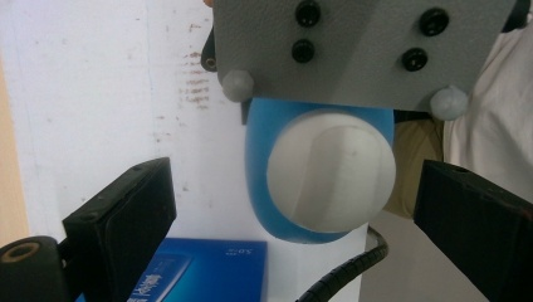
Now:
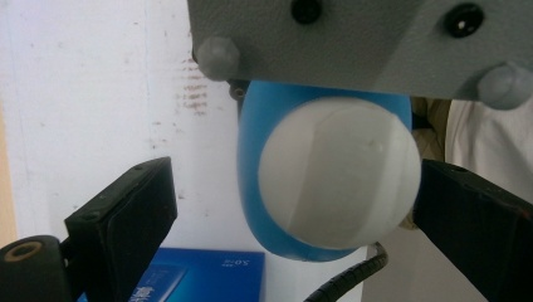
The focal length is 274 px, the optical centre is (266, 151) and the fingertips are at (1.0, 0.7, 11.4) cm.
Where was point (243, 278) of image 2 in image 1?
[245, 268]
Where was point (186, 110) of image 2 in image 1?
[189, 104]
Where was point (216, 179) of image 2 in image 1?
[219, 171]
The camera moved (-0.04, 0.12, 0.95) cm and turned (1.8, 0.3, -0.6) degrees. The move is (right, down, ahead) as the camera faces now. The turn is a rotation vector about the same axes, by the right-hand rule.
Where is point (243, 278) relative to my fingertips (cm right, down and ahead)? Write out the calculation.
In image 1: (245, 268)
Lens distortion: small
Without the rotation = (245, 268) rotated by (-1.8, -0.3, 0.6) degrees = (242, 278)
Shift in x = 242 − 243 = -1 px, too small to triangulate
Depth ≈ 31.9 cm
Right of the camera ≈ -2.8 cm
Down from the camera ≈ 14.9 cm
From the fingertips = (right, down, depth) − fingertips = (-2.8, 14.9, 31.9) − (1.0, 0.7, 11.4) = (-3.8, 14.2, 20.5) cm
Would closing now pinch that exact spot? no
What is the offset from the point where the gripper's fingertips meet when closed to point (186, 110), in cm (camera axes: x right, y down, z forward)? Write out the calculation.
In image 1: (189, 104)
Lens distortion: small
Without the rotation = (189, 104) rotated by (-1.8, -0.3, 0.6) degrees = (188, 112)
Shift in x = 188 − 186 = 2 px, too small to triangulate
Depth ≈ 35.1 cm
Right of the camera = (x − centre x) × depth ÷ focal length = (186 − 266) × 35.1 ÷ 274 = -10.2 cm
Down from the camera = (y − centre y) × depth ÷ focal length = (110 − 151) × 35.1 ÷ 274 = -5.3 cm
From the fingertips = (right, down, depth) − fingertips = (-10.2, -5.3, 35.1) − (1.0, 0.7, 11.4) = (-11.2, -6.0, 23.7) cm
Would closing now pinch that exact spot? no
